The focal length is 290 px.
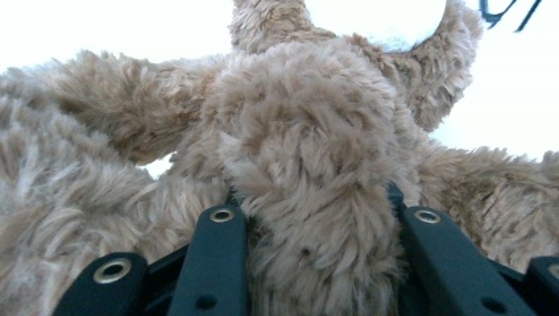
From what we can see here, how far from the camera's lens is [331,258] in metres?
0.07
